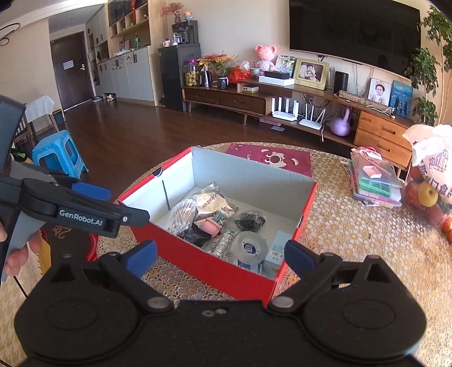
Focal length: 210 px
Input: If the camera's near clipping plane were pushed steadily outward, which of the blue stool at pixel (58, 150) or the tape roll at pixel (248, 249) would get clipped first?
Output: the tape roll
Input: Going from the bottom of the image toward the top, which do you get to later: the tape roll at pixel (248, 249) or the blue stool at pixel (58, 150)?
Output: the blue stool
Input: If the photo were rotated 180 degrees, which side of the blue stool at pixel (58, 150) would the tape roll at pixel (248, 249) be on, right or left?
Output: left
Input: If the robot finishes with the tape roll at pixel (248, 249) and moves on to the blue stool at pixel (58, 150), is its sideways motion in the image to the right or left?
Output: left
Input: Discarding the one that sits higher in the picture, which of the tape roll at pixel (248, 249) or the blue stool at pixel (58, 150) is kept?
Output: the tape roll
